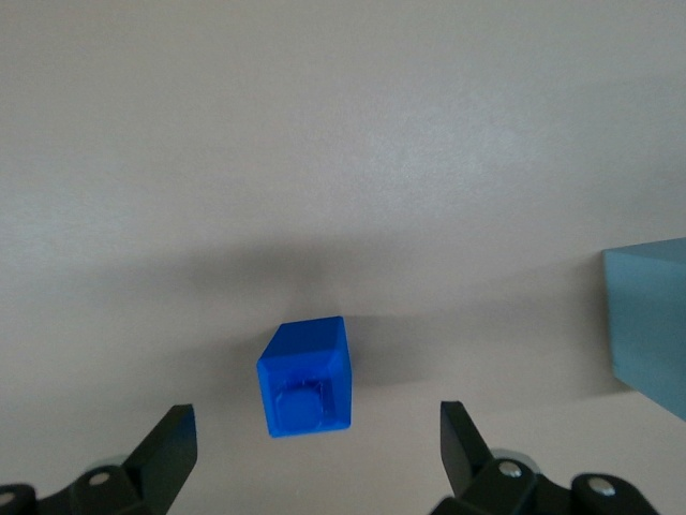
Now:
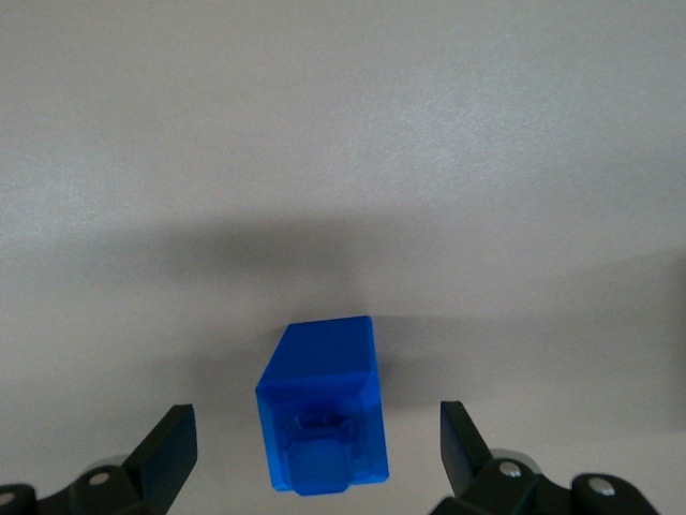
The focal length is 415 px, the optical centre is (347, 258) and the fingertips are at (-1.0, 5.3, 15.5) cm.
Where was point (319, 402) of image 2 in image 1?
[300, 370]
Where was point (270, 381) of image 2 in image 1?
[266, 358]
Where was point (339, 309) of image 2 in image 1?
[319, 311]
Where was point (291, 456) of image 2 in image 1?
[280, 405]
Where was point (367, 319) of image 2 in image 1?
[339, 318]
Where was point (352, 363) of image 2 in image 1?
[324, 345]
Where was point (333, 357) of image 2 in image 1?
[311, 343]
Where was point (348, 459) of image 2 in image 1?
[320, 408]
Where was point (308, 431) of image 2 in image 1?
[292, 390]
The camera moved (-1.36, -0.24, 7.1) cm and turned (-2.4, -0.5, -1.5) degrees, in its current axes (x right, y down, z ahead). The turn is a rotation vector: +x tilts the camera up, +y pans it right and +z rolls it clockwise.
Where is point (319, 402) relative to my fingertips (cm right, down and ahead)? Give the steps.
Match in image 1: (300, 370)
Lens distortion: small
With the camera's turn undone = (300, 370) rotated by (2.4, 0.5, 1.5) degrees = (301, 350)
Disparity in y = 350 - 402 = -52 px
Pixels from centre = 350 - 258 = 92 px
Depth = (focal length * move down - pixels from centre * move ahead) / disparity = (415 * (-0.24) - 92 * 7.1) / (-52) = (-99.6 - 653.2) / (-52) = -752.8 / (-52) = 14.5 cm
Right of the camera = (x - centre x) * depth / focal length = (319 - 347) * 14.5 / 415 = -1.0 cm
Down from the camera = (y - centre y) * depth / focal length = (402 - 258) * 14.5 / 415 = 5.0 cm
Offset = (right, down, depth) - fingertips = (-1.0, 5.0, 14.5) - (-1.0, 5.3, 15.5) = (0.0, -0.3, -1.0) cm
Between the fingers? yes
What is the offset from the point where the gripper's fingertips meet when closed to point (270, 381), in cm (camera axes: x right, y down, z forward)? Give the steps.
Match in image 1: (266, 358)
Lens distortion: small
With the camera's turn undone = (266, 358) rotated by (2.4, 0.5, 1.5) degrees = (268, 338)
Disparity in y = 338 - 381 = -43 px
Pixels from centre = 338 - 258 = 80 px
Depth = (focal length * move down - pixels from centre * move ahead) / disparity = (415 * (-0.24) - 80 * 7.1) / (-43) = (-99.6 - 568) / (-43) = -667.6 / (-43) = 15.5 cm
Right of the camera = (x - centre x) * depth / focal length = (270 - 347) * 15.5 / 415 = -2.9 cm
Down from the camera = (y - centre y) * depth / focal length = (381 - 258) * 15.5 / 415 = 4.6 cm
Offset = (right, down, depth) - fingertips = (-2.9, 4.6, 15.5) - (-1.0, 5.3, 15.5) = (-1.9, -0.7, 0.0) cm
Between the fingers? yes
